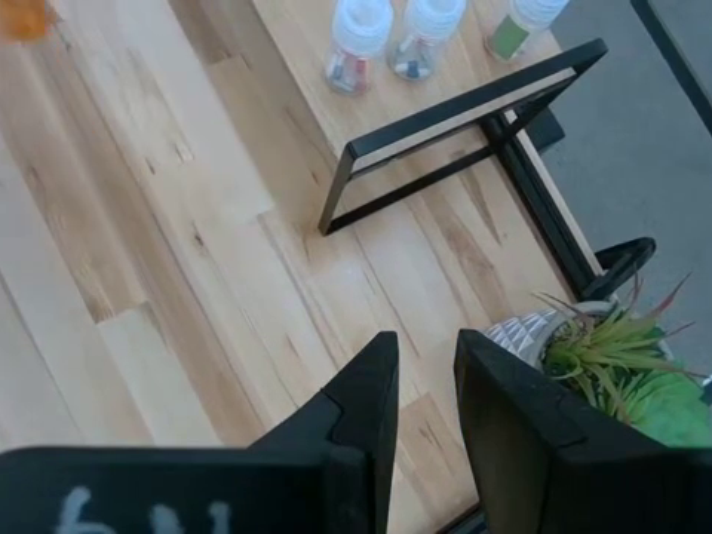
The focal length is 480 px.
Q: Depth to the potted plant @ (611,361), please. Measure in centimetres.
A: Around 29.4 centimetres
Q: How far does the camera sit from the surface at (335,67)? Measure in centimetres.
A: Around 30.3 centimetres
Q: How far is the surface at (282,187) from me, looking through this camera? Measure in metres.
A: Around 0.453 metres
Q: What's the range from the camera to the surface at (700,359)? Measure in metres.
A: Around 1.340 metres
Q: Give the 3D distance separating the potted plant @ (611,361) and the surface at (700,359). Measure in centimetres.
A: Around 135.9 centimetres
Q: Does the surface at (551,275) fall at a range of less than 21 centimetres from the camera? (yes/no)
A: No
